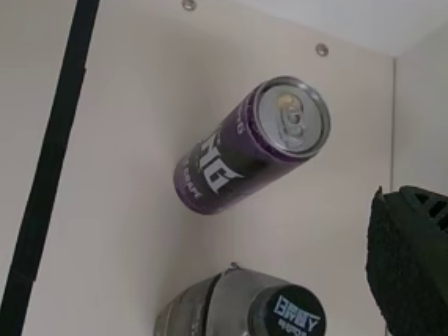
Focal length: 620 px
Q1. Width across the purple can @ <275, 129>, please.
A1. roughly 5.2 centimeters

